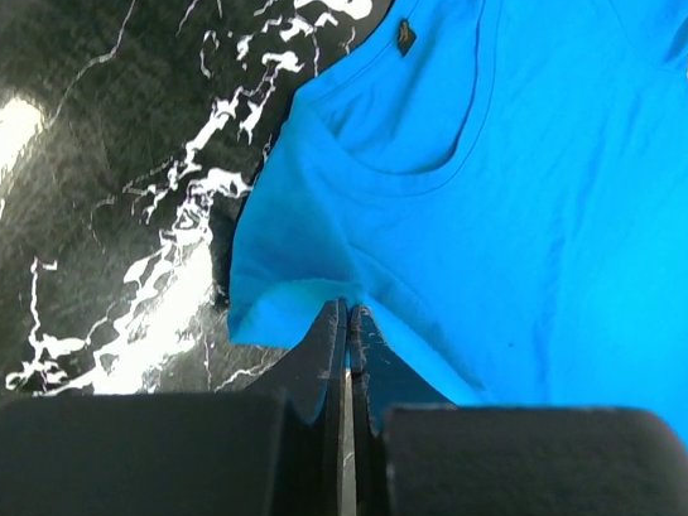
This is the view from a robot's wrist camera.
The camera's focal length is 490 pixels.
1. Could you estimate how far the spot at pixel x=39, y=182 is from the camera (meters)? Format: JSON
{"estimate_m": 0.242}
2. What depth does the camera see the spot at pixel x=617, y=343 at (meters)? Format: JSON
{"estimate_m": 0.456}
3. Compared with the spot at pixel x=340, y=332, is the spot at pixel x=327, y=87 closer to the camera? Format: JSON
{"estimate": false}
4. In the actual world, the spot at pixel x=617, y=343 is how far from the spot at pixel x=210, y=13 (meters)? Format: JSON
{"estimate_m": 0.438}
